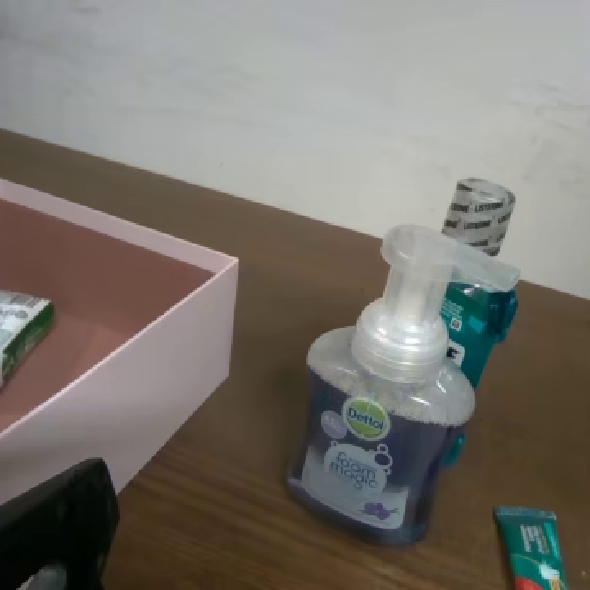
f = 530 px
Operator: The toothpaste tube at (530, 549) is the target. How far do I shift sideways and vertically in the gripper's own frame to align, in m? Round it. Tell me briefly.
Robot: Shift 0.08 metres right and 0.17 metres down.
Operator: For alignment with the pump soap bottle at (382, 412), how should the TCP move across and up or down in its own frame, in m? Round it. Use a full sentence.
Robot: It's 0.01 metres right and 0.08 metres down in the gripper's frame.
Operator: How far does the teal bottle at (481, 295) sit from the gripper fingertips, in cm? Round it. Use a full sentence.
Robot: Measured from the fingertips, the teal bottle at (481, 295) is 19 centimetres away.
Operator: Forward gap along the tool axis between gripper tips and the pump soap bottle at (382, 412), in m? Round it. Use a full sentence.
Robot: The approach depth from the fingertips to the pump soap bottle at (382, 412) is about 0.12 metres.
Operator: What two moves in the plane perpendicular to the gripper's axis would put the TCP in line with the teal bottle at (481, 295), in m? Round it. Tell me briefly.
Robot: Move 0.06 metres right and 0.04 metres down.
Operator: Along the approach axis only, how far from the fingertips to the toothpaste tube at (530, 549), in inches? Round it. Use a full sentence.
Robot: Projected onto the approach axis, the distance from the fingertips to the toothpaste tube at (530, 549) comes to 5 inches.
